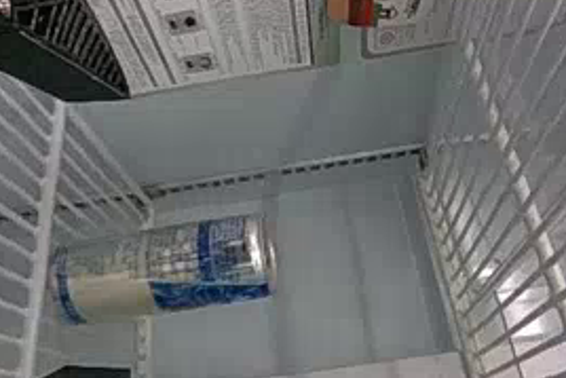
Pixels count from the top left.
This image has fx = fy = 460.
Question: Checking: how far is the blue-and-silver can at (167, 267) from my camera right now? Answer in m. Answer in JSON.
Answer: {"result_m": 0.263}

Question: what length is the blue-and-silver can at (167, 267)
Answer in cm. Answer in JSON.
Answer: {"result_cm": 13.0}

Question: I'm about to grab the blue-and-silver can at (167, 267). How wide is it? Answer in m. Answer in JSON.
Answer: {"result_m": 0.049}

